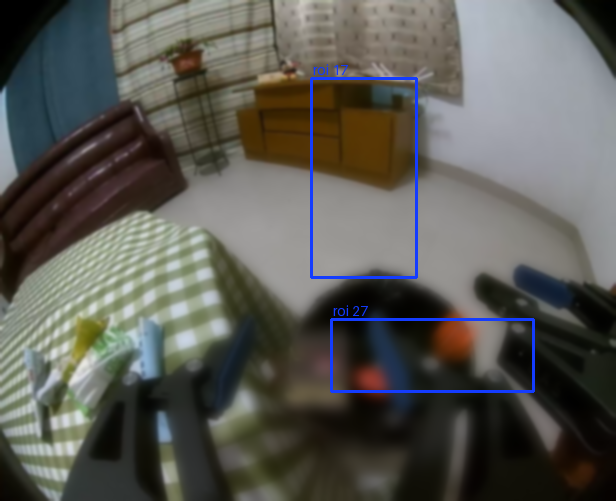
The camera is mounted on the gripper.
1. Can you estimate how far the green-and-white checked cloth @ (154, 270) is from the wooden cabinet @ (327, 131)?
Around 134.7 cm, point to point.
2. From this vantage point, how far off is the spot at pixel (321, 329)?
About 28.0 cm from the camera.
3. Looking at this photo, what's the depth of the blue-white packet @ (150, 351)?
The camera is 11.8 cm from the blue-white packet @ (150, 351).
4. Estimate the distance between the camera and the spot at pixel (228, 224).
Estimated at 122.4 cm.
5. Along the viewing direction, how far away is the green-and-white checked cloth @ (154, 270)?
Close to 18.7 cm.
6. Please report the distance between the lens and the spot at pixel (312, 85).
I'd estimate 106.3 cm.
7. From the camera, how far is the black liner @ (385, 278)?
Depth: 28.8 cm.
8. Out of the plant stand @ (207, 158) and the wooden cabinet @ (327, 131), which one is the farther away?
The plant stand lies farther out.
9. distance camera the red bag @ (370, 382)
The camera is 24.7 cm from the red bag @ (370, 382).
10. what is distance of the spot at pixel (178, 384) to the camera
That's 6.0 cm.
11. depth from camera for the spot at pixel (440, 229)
Around 104.9 cm.
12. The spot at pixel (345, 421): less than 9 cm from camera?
no
